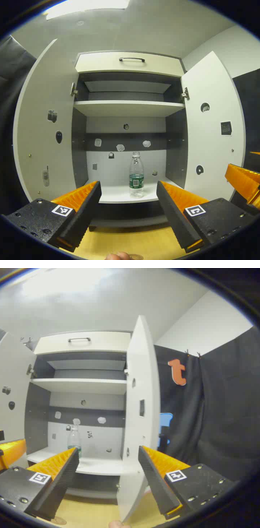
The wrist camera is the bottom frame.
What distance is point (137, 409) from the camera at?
29.8cm
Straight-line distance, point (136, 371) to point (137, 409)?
13.0cm
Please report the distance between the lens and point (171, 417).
82.5cm
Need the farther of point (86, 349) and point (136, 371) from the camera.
point (86, 349)
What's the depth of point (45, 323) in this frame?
115.7cm
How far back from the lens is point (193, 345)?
130.1cm
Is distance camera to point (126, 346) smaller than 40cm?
nope
